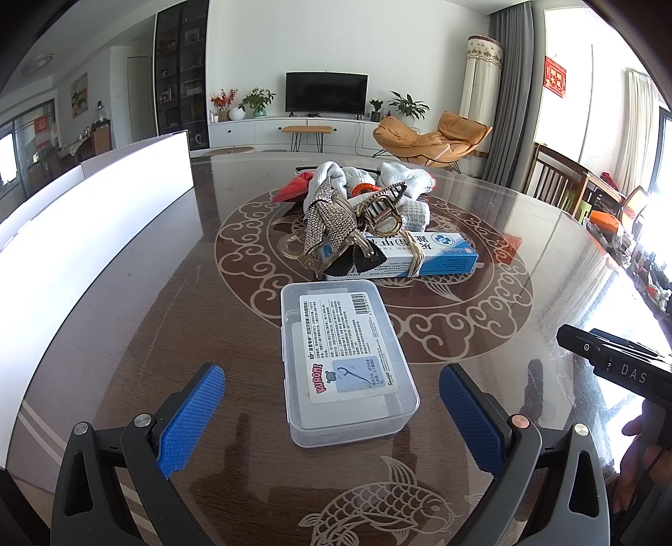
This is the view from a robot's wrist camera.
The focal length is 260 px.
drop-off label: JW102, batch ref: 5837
What's the distance to the blue-and-white carton at [448, 260] from the camera position?
Approx. 19.9 cm.
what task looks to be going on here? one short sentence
The gripper seems to be lining up to pick up the clear plastic case.
distance camera the red fabric at [294, 189]
Approx. 29.5 cm.
what is distance of point [175, 332] to the camera
Approx. 15.1 cm.
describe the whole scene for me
A glossy round table with a decorative pattern fills most of the view, with a clear plastic case near the gripper and a pile of small items behind it. Beyond the table is a bright living room with a TV on a white cabinet, potted plants and a tan lounge chair.
For this image, determine the depth of point [267, 84].
Approx. 207.9 cm.
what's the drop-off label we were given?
It's JW102
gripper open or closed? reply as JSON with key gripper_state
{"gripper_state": "open"}
